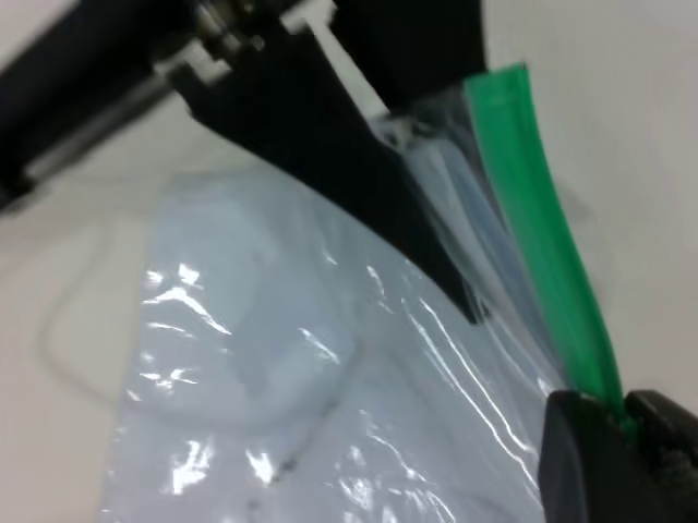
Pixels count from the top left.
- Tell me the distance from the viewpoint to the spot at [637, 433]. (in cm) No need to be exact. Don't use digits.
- eleven centimetres
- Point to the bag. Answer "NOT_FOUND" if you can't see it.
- [307, 381]
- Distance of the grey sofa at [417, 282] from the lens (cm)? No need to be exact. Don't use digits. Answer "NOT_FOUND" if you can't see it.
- NOT_FOUND
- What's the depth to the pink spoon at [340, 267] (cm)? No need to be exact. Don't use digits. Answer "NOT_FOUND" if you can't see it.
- NOT_FOUND
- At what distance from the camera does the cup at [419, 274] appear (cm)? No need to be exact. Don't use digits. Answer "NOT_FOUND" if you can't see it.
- NOT_FOUND
